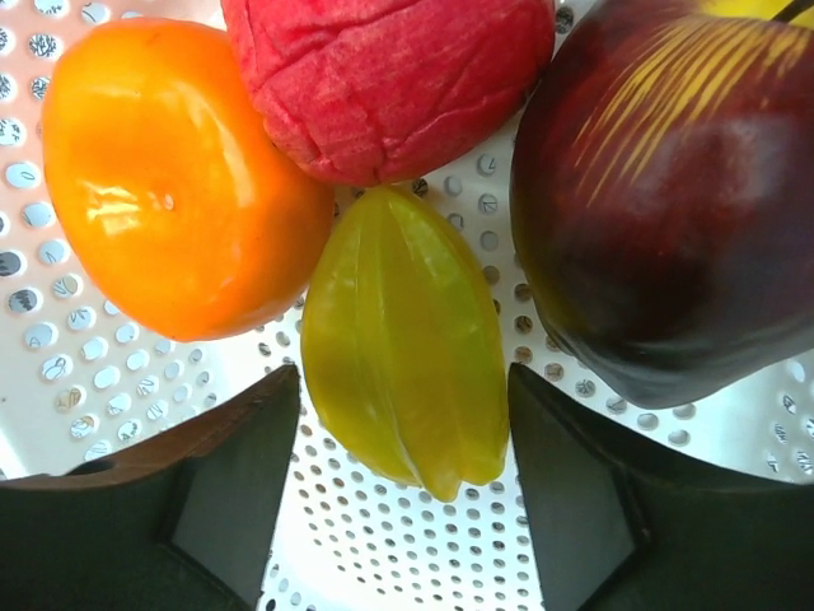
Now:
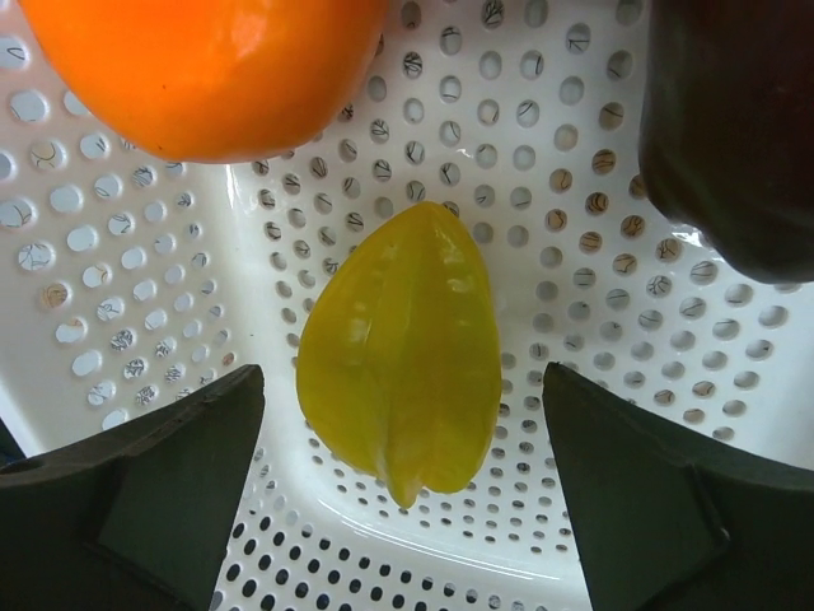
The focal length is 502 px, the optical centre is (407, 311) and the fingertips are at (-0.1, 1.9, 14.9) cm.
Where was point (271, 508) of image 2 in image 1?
[276, 590]
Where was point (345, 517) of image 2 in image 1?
[346, 595]
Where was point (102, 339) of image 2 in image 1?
[110, 430]
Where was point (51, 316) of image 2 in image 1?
[67, 415]
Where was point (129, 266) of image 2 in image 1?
[133, 367]
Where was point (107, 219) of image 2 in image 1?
[114, 331]
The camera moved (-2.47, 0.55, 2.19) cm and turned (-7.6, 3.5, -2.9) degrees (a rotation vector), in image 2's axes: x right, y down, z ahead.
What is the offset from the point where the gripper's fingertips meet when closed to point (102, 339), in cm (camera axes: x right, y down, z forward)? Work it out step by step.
In image 1: (110, 430)
Lens distortion: small
With the camera's turn undone = (110, 430) rotated by (7.6, -3.5, 2.9) degrees = (70, 349)
Parallax in x = 70 - 102 = -32 px
Pixels from centre = 70 - 407 = -337 px
Depth = (focal length × move right - pixels from centre × move ahead) / parallax = (502 × (-2.47) - (-337) × 2.19) / (-32) = (-1239.94 - (-738.03)) / (-32) = -501.91 / (-32) = 15.7 cm
Right of the camera ≈ -9.7 cm
Down from the camera ≈ 0.9 cm
From the fingertips = (right, down, depth) - fingertips = (-9.7, 0.9, 15.7) - (-0.1, 1.9, 14.9) = (-9.6, -1.0, 0.8) cm
Between the fingers? no
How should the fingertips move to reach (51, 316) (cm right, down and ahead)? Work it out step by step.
In image 1: (67, 415)
Lens distortion: small
With the camera's turn undone = (67, 415) rotated by (7.6, -3.5, 2.9) degrees = (23, 332)
Parallax in x = 23 - 51 = -28 px
Pixels from centre = 23 - 407 = -384 px
Depth = (focal length × move right - pixels from centre × move ahead) / parallax = (502 × (-2.47) - (-384) × 2.19) / (-28) = (-1239.94 - (-840.96)) / (-28) = -398.98 / (-28) = 14.2 cm
Right of the camera = (x - centre x) × depth / focal length = (51 - 407) × 14.2 / 502 = -10.1 cm
Down from the camera = (y - centre y) × depth / focal length = (316 - 311) × 14.2 / 502 = 0.1 cm
From the fingertips = (right, down, depth) - fingertips = (-10.1, 0.1, 14.2) - (-0.1, 1.9, 14.9) = (-10.0, -1.8, -0.7) cm
Between the fingers? no
